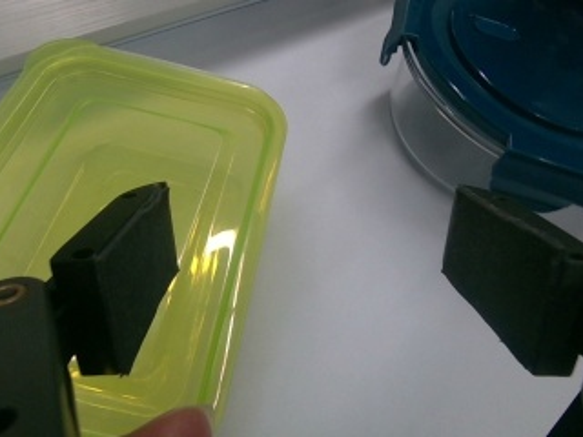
Estimate the distance from the camera to point <523, 323>. Answer: It's 82 millimetres away.
What's the distance to the dark blue clip-on lid at <536, 90> from the camera position? Answer: It's 180 millimetres away.
Using depth, how far is the dark blue clip-on lid at <536, 90> from point <523, 323>? Answer: Somewhere around 141 millimetres.
I want to know how far point <409, 414> is from the camera. Answer: 169 millimetres.
